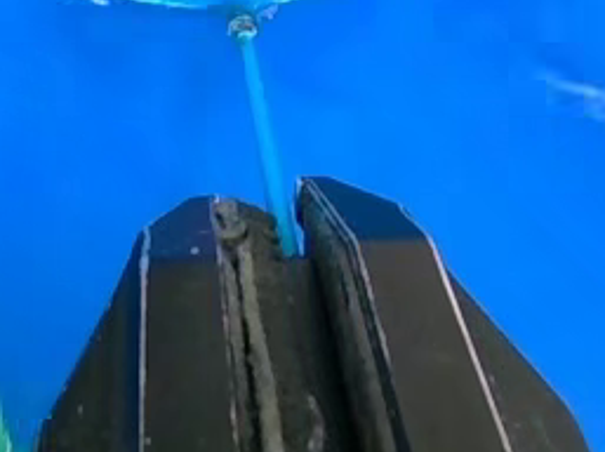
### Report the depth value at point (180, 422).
Approx. 6.1 cm.

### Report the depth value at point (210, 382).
Approx. 6.3 cm.

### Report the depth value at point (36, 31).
Approx. 17.4 cm.

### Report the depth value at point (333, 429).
Approx. 6.6 cm.

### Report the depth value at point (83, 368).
Approx. 6.5 cm.

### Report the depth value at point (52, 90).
Approx. 16.8 cm.

